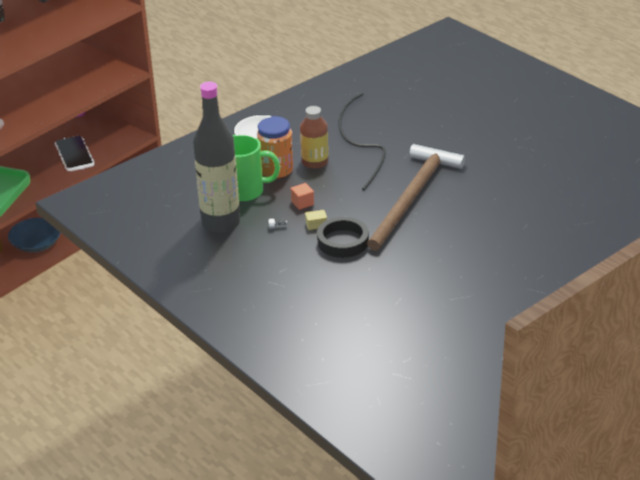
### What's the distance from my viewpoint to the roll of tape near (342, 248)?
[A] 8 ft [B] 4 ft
A

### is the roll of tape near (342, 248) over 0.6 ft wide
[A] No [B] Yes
A

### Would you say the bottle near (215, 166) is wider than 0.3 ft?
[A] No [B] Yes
A

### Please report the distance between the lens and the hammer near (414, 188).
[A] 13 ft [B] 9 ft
B

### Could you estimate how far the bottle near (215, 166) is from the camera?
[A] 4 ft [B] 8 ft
B

